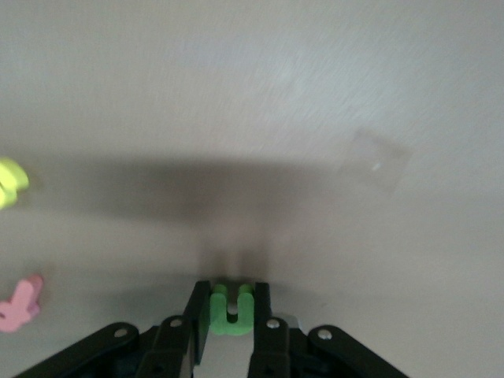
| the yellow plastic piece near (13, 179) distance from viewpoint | 14.7 centimeters |
